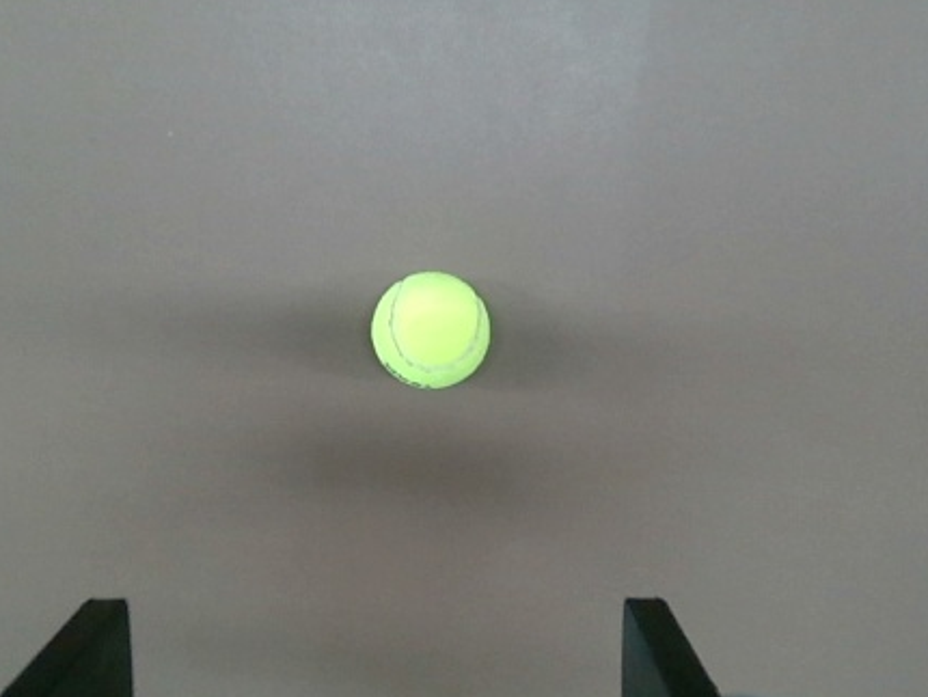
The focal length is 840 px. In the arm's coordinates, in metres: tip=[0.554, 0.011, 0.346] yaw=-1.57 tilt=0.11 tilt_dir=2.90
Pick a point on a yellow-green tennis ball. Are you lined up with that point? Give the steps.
Yellow-green tennis ball: pixel (432, 331)
Spot straight below the gripper: (427, 303)
Error right in the image ~ 0.003 m
Error up in the image ~ -0.015 m
Image right, in the arm's axes = (cos(yaw), sin(yaw)) = (cos(-1.57), sin(-1.57)) = (0.001, -1.000)
Image up, in the arm's axes = (-sin(yaw), cos(yaw)) = (1.000, 0.001)
Move = error right * image right + error up * image up = 0.003 * (0.001, -1.000) + (-0.015) * (1.000, 0.001) = (-0.015, -0.003) m
Target = tip + move = (0.554, 0.011) + (-0.015, -0.003) = (0.539, 0.008) m
Length of the move = sqrt((-0.015)**2 + (-0.003)**2) = 0.015 m
Lined up (within 0.02 m)? 0.015 < 0.02, so yes
